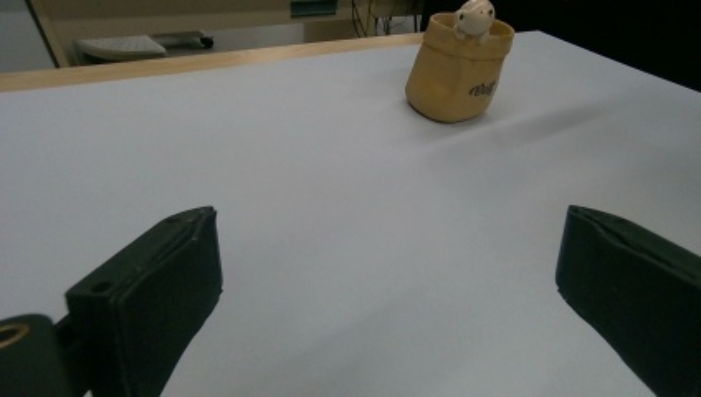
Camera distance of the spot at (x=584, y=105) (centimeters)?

About 39.9 centimeters from the camera.

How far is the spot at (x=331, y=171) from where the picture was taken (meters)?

Looks like 0.258 meters.

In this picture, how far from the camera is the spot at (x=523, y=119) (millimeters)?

The camera is 355 millimeters from the spot at (x=523, y=119).

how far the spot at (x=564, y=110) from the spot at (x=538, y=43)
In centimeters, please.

Around 24.3 centimeters, point to point.

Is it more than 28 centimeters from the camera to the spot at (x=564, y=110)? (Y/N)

Y

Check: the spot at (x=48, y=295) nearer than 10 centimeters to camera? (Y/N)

N

